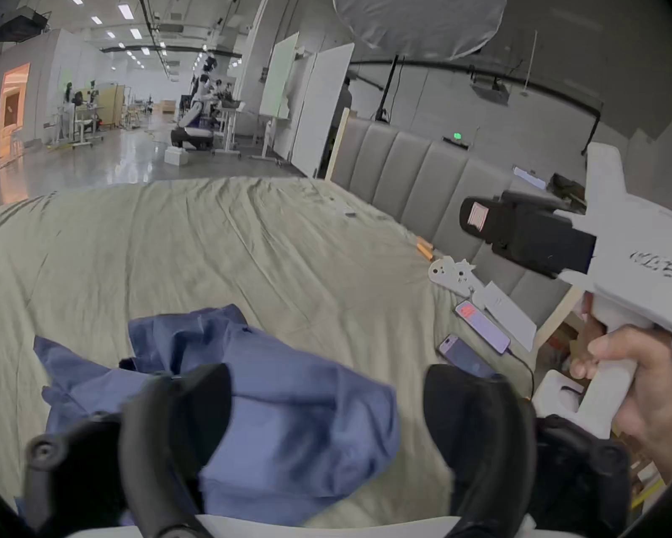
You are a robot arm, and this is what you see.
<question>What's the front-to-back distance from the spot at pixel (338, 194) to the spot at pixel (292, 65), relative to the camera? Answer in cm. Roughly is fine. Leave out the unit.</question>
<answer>177</answer>
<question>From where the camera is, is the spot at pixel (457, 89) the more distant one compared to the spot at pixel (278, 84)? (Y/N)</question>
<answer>Y.</answer>
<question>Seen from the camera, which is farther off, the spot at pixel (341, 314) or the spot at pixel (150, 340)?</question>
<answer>spot at pixel (341, 314)</answer>
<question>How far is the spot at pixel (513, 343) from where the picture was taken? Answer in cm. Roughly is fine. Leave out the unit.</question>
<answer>46</answer>
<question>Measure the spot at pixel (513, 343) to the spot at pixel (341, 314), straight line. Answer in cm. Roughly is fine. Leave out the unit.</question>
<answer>43</answer>
